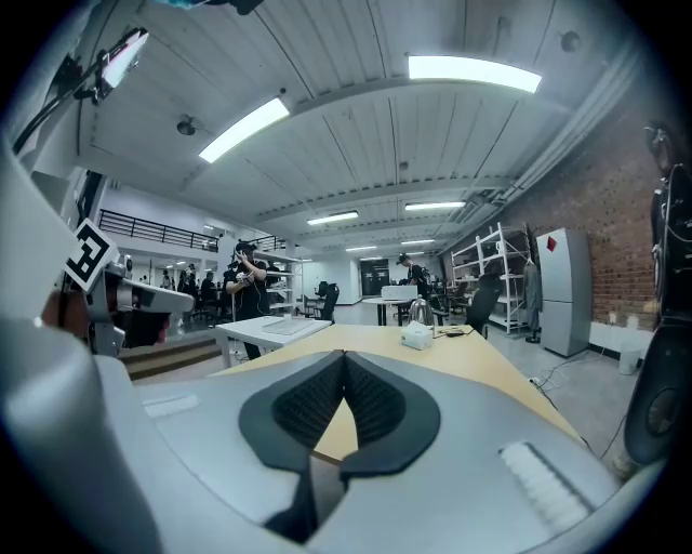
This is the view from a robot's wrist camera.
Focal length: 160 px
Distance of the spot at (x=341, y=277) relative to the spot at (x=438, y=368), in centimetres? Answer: approx. 496.5 centimetres
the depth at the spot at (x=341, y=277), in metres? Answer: approx. 5.429 metres
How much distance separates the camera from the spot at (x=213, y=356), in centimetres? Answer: approx. 205.2 centimetres
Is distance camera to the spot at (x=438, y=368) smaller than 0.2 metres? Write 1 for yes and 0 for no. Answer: 0
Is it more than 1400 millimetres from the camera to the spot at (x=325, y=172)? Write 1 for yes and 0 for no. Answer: 1
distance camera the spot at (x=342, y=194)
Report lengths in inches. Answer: approx. 120.7 inches
